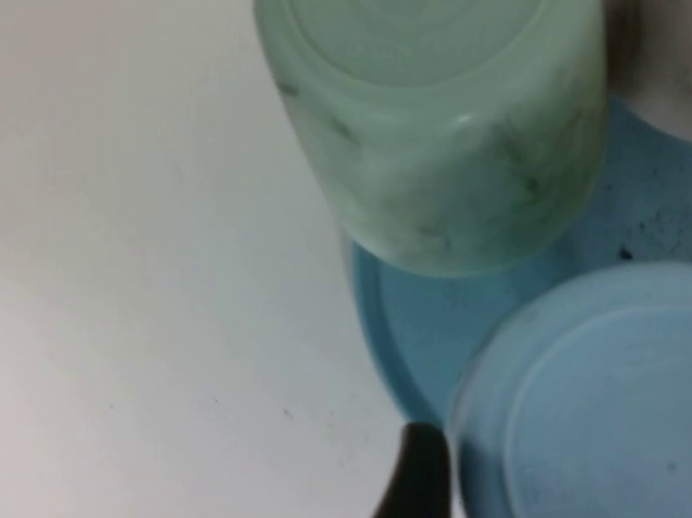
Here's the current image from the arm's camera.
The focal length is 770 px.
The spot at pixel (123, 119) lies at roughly 30.2 cm from the camera.
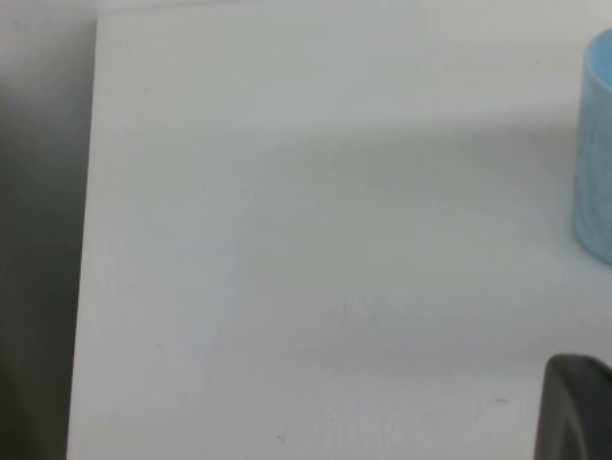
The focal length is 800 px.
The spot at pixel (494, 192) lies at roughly 40.3 cm from the camera.
